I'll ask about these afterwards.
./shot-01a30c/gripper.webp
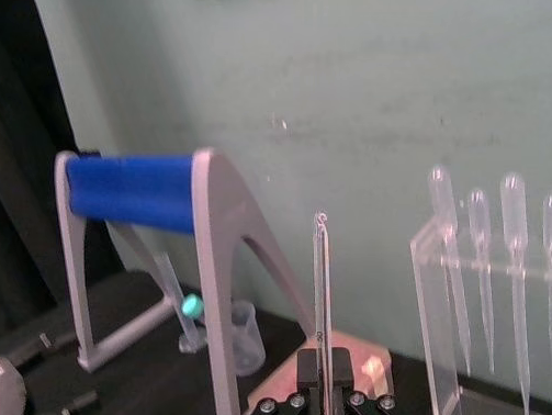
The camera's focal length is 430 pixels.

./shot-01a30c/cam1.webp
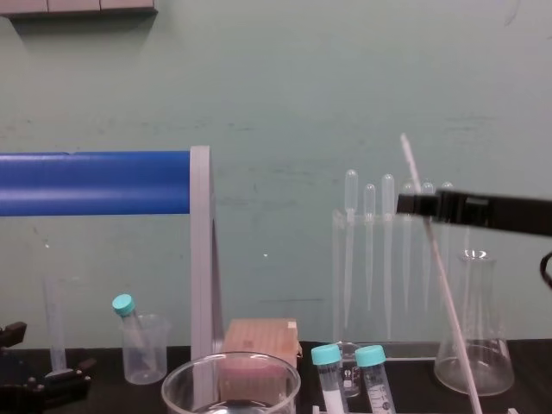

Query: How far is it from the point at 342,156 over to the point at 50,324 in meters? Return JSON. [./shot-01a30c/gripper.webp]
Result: {"value_m": 0.569}
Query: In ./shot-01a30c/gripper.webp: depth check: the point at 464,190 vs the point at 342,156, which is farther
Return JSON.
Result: {"value": "point at 342,156"}
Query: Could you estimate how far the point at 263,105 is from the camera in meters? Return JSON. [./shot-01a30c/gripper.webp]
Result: {"value_m": 0.821}
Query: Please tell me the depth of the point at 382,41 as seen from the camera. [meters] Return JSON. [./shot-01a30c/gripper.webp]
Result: {"value_m": 0.611}
